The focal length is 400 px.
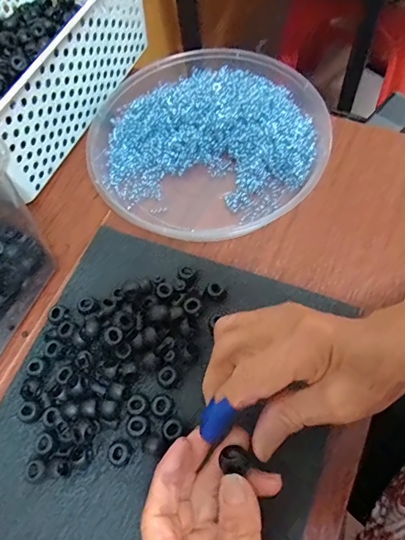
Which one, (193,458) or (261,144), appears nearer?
(193,458)

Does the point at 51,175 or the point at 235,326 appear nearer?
the point at 235,326

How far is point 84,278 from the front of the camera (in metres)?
0.370

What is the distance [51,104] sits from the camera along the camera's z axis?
0.385 metres

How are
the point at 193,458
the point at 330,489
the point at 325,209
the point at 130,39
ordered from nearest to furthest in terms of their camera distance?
1. the point at 193,458
2. the point at 330,489
3. the point at 325,209
4. the point at 130,39

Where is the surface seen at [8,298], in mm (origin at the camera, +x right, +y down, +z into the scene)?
(-164, 24, 339)

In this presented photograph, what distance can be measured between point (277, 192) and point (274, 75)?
0.450ft

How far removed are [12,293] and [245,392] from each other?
22.8 centimetres

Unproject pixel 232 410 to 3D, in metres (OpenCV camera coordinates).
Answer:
(0.016, 0.078, 0.221)

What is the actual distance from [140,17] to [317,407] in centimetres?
45.7

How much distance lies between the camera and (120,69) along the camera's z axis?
46.4 centimetres

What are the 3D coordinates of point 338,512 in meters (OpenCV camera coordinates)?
(0.099, 0.176, 0.291)

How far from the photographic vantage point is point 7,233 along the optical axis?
1.185ft

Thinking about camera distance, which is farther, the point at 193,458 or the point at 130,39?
the point at 130,39

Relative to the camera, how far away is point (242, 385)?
8.53 inches

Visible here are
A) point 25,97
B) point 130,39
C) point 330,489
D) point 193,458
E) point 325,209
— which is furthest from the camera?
point 130,39

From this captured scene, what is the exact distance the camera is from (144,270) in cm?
37.0

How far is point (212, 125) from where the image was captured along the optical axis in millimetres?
399

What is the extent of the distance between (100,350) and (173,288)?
0.256ft

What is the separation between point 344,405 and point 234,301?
147 millimetres

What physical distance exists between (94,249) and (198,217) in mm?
105

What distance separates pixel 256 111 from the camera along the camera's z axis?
396mm

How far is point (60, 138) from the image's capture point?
41.9 cm
